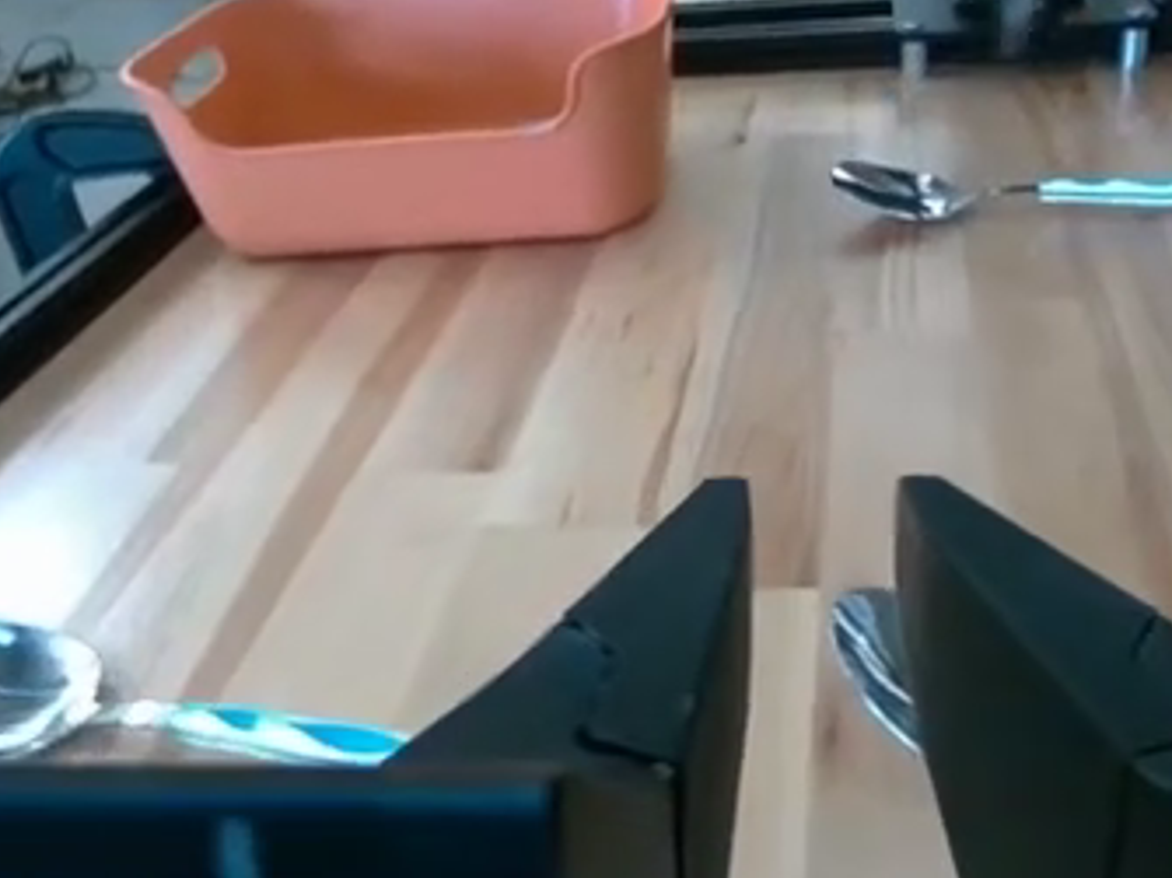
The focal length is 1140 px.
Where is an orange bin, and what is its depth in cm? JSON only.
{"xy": [435, 78], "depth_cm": 52.8}
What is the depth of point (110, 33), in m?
3.799
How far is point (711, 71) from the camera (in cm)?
59.5
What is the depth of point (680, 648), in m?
0.070
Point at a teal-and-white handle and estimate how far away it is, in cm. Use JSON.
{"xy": [1096, 190], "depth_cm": 42.2}
